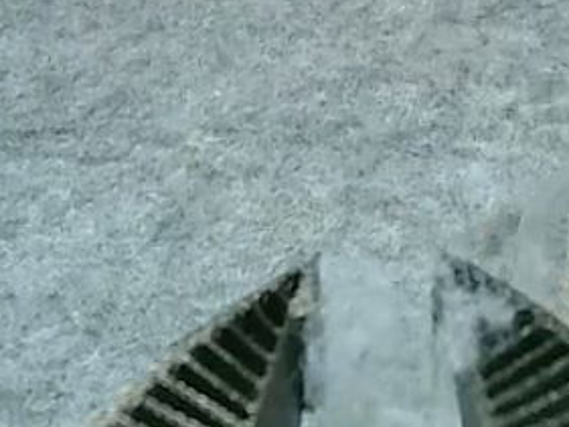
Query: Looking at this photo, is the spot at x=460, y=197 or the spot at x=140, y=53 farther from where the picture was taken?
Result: the spot at x=140, y=53
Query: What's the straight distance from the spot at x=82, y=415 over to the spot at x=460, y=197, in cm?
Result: 9.1cm
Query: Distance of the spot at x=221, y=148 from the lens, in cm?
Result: 21.8cm
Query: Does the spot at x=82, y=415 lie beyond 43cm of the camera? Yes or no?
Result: no
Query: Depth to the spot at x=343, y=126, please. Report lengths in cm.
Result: 21.2cm
